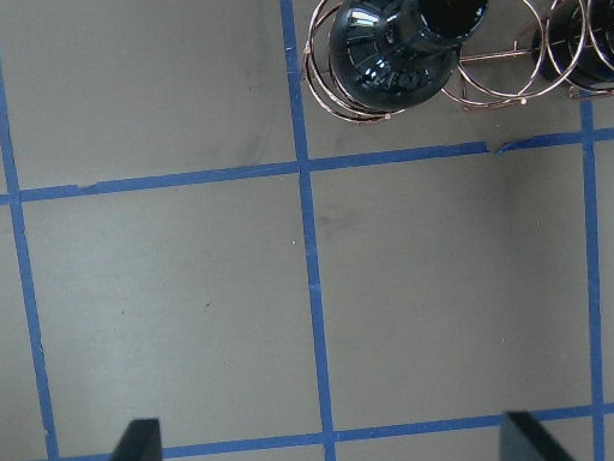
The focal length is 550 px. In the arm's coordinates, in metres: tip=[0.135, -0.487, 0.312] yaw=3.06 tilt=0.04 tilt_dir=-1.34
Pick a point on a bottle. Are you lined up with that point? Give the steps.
Bottle: pixel (401, 30)
Going straight down, the gripper lands at: (305, 270)
Error right in the picture ≈ 0.041 m
Error up in the picture ≈ 0.138 m
Picture right, in the arm's axes = (cos(yaw), sin(yaw)) = (cos(3.06), sin(3.06)) = (-0.997, 0.082)
Picture up, in the arm's axes = (-sin(yaw), cos(yaw)) = (-0.082, -0.997)
Move = error right * picture right + error up * picture up = 0.041 * (-0.997, 0.082) + 0.138 * (-0.082, -0.997) = (-0.052, -0.134) m
Target = tip + move = (0.135, -0.487) + (-0.052, -0.134) = (0.083, -0.621) m
Distance to move = sqrt((-0.052)^2 + (-0.134)^2) = 0.144 m
Lined up (within 0.02 m)? 0.144 >= 0.02, so no
